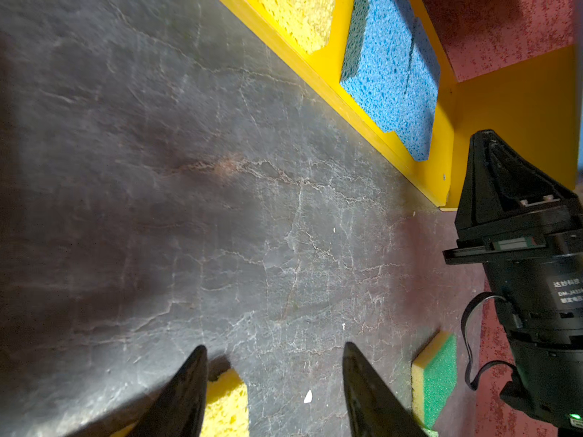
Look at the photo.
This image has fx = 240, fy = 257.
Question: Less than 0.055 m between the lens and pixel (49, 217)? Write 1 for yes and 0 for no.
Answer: 0

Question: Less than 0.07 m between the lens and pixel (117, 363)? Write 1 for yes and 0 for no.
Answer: 0

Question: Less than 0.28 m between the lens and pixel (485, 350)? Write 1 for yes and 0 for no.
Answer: 0

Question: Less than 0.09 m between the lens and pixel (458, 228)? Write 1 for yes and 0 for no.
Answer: 0

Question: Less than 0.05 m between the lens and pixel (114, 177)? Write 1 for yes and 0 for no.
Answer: 0

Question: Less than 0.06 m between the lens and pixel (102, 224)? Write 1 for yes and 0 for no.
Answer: 0

